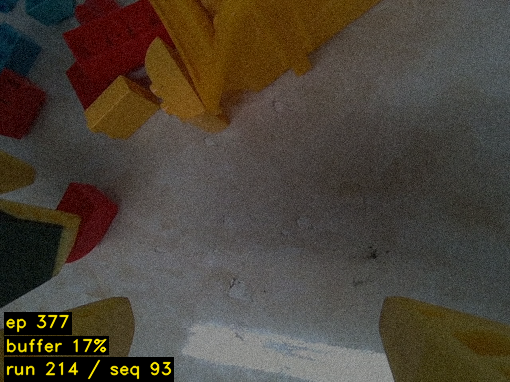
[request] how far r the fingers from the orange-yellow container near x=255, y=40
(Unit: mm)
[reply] 116 millimeters.
